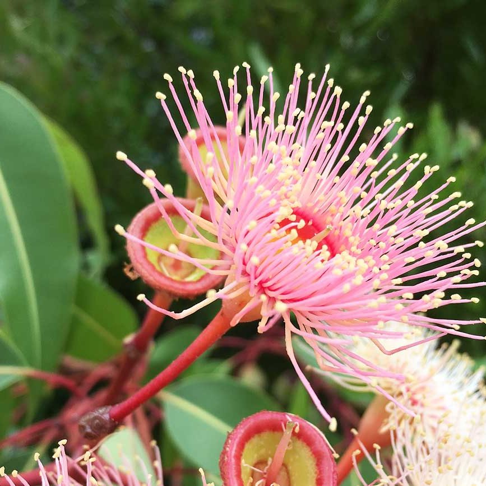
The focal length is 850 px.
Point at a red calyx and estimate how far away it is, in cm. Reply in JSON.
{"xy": [150, 268], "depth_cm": 12.8}
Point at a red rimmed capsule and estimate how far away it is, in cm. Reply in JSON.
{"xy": [163, 239], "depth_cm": 13.6}
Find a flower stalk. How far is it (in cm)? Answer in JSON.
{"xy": [154, 386], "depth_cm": 12.1}
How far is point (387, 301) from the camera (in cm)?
12.7
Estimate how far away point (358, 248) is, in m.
0.132
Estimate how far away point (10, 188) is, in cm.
17.0
